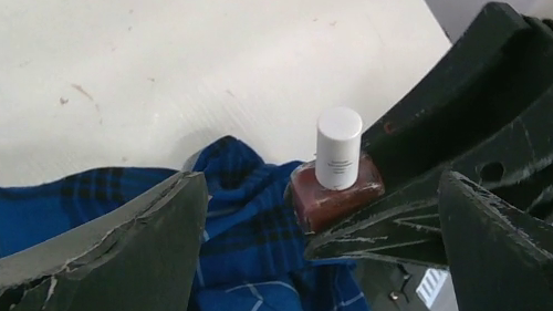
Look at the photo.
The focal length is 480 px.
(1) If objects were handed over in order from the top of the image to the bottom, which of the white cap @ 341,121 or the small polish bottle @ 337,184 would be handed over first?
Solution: The white cap
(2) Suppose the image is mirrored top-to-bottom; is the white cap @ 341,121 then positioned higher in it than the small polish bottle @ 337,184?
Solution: No
